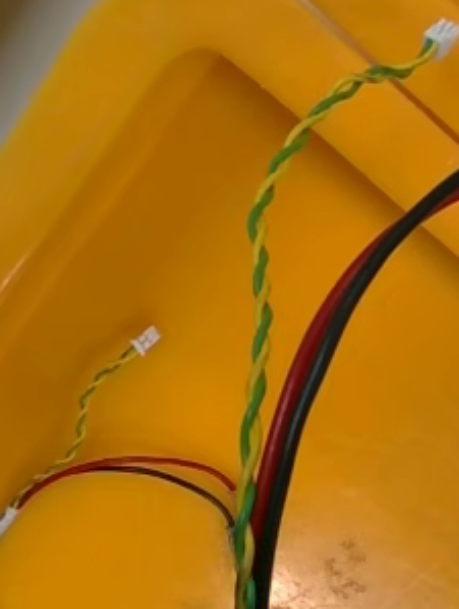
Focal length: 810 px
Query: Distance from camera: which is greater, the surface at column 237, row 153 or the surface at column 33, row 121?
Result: the surface at column 237, row 153
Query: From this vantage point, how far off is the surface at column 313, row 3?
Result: 14.0 centimeters
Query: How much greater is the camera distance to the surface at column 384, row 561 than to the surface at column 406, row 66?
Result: 11.8 centimeters
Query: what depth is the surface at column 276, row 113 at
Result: 21.1 centimeters
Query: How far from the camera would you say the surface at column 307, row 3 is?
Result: 14.1 centimeters
